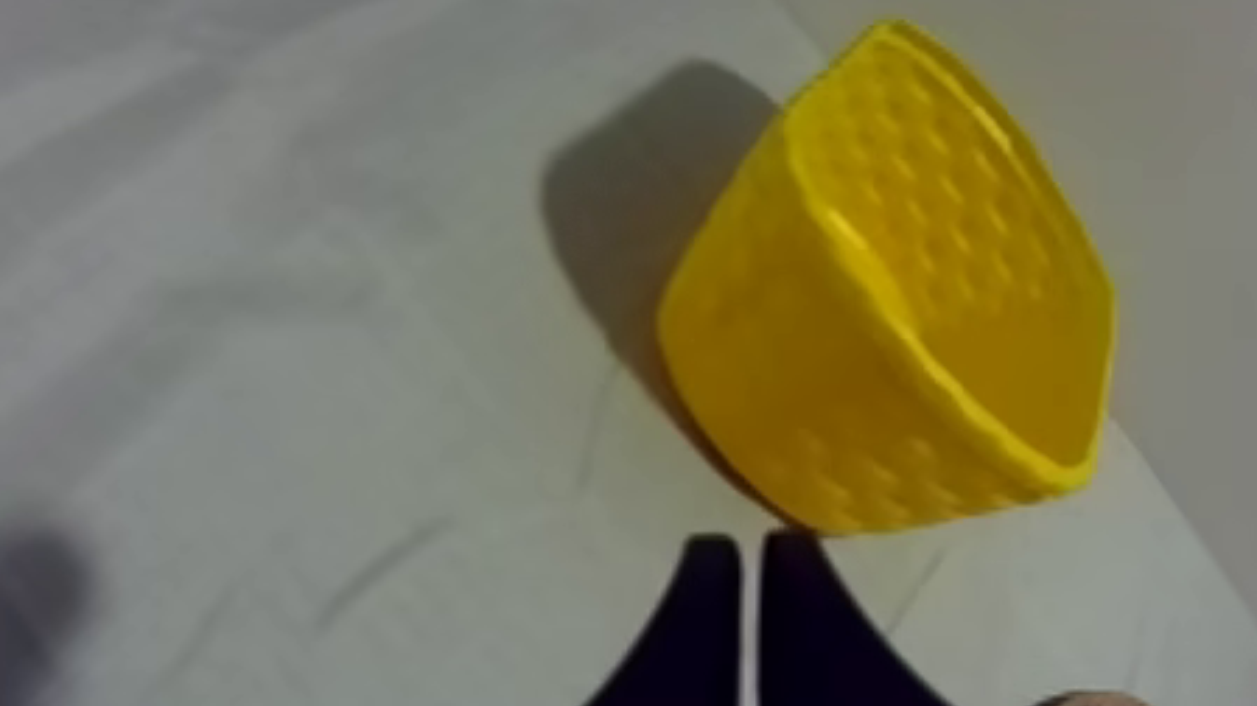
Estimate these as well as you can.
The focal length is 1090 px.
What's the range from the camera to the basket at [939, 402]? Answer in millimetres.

Roughly 369 millimetres from the viewpoint.

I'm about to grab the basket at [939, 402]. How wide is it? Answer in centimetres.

Approximately 17.0 centimetres.

